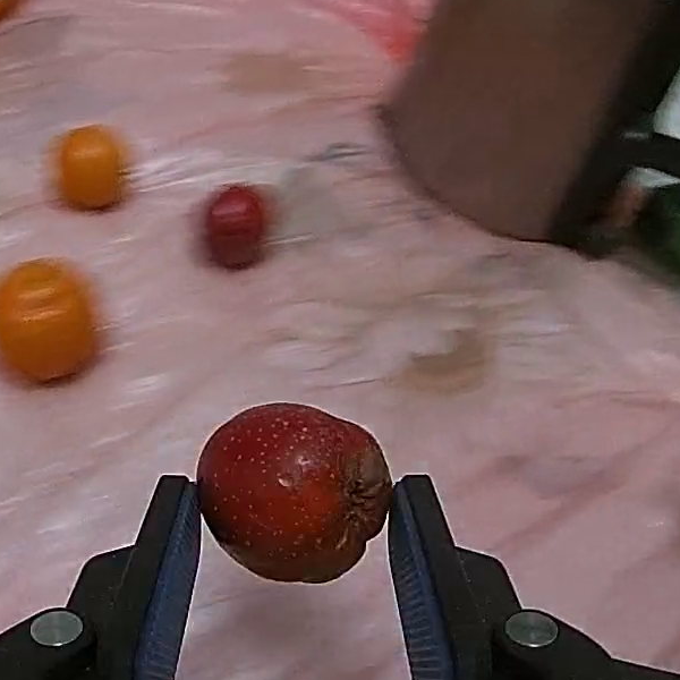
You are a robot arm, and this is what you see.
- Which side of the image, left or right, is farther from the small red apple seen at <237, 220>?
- Right.
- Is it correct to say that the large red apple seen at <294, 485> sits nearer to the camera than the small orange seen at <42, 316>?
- Yes.
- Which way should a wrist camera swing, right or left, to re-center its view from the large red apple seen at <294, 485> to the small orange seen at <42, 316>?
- Left.
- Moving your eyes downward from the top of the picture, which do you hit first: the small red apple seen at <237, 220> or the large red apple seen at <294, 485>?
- The small red apple.
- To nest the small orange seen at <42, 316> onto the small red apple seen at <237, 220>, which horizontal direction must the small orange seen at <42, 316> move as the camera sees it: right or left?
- Right.
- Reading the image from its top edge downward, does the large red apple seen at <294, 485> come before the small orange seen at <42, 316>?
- No.
